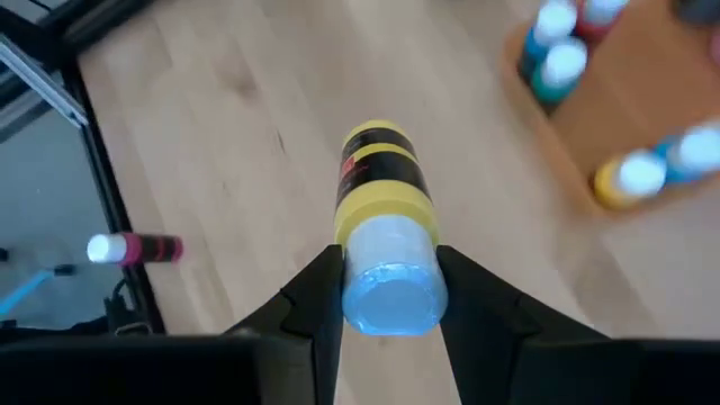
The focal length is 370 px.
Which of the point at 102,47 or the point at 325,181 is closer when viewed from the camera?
the point at 325,181

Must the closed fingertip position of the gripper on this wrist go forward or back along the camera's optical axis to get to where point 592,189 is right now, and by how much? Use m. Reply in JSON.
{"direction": "forward", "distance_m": 0.181}

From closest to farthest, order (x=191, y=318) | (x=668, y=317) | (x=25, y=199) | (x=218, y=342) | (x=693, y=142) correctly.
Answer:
1. (x=218, y=342)
2. (x=693, y=142)
3. (x=668, y=317)
4. (x=191, y=318)
5. (x=25, y=199)

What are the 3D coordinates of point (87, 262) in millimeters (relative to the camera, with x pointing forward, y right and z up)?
(1510, -1130, -262)

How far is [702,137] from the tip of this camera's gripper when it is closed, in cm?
26.1

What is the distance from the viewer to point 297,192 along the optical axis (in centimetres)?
41.7

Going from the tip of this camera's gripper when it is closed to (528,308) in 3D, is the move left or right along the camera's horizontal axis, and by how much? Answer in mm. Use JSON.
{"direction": "right", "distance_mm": 21}

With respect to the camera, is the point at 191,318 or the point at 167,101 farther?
the point at 167,101

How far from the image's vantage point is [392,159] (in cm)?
12.7

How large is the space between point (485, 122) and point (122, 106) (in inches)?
18.75

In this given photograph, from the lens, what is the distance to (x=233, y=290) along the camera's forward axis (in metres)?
0.421

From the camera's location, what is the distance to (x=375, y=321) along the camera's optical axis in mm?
90

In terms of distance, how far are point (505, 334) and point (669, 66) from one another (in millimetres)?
412

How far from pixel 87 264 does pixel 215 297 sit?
4.785 ft

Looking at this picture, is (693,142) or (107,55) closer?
(693,142)

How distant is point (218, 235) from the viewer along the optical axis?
17.15 inches

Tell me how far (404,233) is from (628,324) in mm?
338

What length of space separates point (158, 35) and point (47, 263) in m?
1.581

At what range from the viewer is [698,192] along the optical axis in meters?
0.322

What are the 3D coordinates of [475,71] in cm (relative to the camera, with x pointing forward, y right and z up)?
(38.5, 12.4, 13.6)

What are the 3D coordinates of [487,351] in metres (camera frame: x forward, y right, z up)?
(0.070, 0.025, -0.029)

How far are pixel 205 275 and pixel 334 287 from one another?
0.402 metres

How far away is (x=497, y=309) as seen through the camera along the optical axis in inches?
2.66

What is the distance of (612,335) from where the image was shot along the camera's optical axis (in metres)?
0.324

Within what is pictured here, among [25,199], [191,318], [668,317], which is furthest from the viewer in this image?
[25,199]

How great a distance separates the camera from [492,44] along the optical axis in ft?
1.260

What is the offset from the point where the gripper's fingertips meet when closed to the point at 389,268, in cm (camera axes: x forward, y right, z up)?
(-2.5, -0.3, 0.3)
